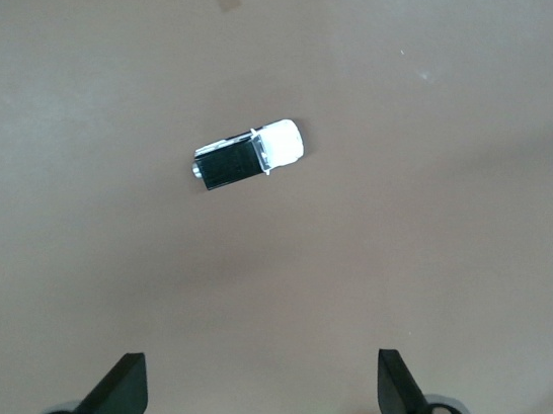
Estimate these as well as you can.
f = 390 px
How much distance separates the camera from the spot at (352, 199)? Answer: Somewhere near 51.3 cm.
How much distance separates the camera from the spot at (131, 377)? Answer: Somewhere near 13.7 cm.
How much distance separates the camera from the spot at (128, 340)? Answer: Somewhere near 59.6 cm.
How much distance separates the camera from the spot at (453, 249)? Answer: Somewhere near 52.8 cm.
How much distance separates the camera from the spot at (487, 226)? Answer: Somewhere near 51.6 cm.
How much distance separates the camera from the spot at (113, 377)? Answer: Somewhere near 13.0 cm.
